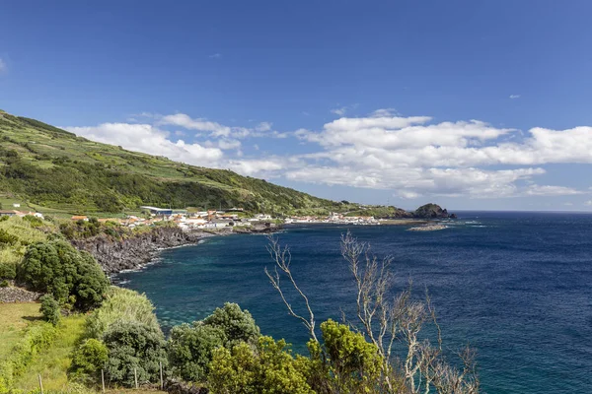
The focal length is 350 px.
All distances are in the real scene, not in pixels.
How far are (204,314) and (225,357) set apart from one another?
33.4 meters

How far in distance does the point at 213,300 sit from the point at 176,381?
101 ft

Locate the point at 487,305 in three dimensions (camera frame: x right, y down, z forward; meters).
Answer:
(27.57, 15.66, 50.47)

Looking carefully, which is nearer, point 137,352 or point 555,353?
point 137,352

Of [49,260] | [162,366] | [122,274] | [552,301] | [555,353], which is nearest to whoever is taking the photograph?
[162,366]

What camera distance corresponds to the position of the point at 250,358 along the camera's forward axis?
16.4m

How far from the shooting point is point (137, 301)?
1596 inches

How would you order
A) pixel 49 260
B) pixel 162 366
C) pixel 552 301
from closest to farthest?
pixel 162 366
pixel 49 260
pixel 552 301

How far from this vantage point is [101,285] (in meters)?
45.0

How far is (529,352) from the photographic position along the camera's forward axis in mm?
35000

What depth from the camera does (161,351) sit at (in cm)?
2745

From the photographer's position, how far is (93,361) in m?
25.3

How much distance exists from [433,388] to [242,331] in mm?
16400

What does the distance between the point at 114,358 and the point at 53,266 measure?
24691mm

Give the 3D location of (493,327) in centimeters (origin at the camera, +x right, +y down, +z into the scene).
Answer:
(2363, 1562, 4197)

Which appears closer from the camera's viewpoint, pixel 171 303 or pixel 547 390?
pixel 547 390

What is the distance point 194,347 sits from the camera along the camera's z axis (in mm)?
25953

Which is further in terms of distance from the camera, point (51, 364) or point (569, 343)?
point (569, 343)

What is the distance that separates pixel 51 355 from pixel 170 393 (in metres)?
13.3

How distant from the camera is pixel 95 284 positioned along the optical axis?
4397 centimetres

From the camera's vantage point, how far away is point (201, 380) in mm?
25516

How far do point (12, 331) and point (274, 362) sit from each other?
28674 millimetres

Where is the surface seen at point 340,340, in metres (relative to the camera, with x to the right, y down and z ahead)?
(2.02, 6.44, 15.77)
